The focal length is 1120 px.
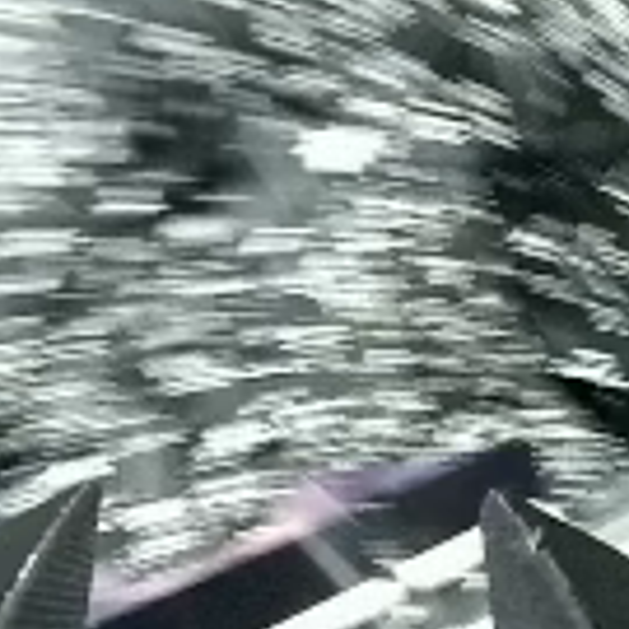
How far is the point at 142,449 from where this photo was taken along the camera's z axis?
389 millimetres

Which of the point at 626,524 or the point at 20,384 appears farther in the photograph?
the point at 626,524

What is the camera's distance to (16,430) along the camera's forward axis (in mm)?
365

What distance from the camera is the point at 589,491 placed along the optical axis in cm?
49.2

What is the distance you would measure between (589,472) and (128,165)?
250mm

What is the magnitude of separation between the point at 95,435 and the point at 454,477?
156 millimetres

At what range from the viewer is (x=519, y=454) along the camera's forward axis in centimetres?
46.8

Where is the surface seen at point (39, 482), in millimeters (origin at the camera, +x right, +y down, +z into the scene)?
(-94, 57, 374)

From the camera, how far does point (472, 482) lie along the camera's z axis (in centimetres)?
46.3

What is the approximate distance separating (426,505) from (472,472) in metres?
0.02

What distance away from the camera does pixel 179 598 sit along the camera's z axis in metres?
0.42

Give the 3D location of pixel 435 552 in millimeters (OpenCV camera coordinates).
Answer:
(51, 100, 469)

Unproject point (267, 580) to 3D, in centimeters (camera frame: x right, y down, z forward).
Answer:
(-1.8, 10.5, 43.8)

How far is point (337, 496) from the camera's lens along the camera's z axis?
43.6cm

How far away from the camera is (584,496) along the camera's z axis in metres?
0.49

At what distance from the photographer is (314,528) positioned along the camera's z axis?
17.23 inches

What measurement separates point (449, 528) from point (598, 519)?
0.252 feet
